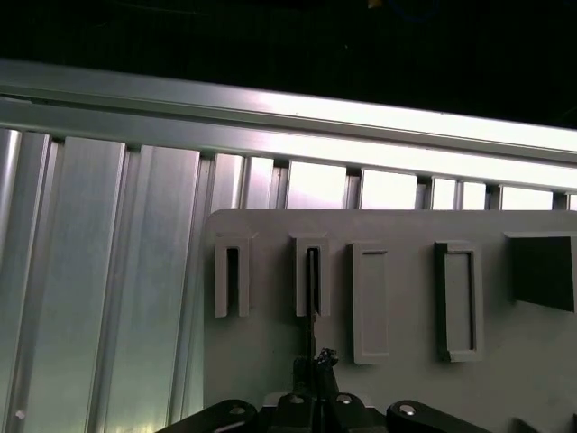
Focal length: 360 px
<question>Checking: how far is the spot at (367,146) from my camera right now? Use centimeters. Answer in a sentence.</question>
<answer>Relative to the camera, the spot at (367,146) sits at a depth of 19.6 cm.</answer>
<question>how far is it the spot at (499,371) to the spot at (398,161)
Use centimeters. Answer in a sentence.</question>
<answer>The distance from the spot at (499,371) to the spot at (398,161) is 12.3 cm.</answer>
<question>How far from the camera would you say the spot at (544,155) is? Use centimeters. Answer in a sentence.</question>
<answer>From the viewpoint of this photo, the spot at (544,155) is 20.1 cm away.</answer>
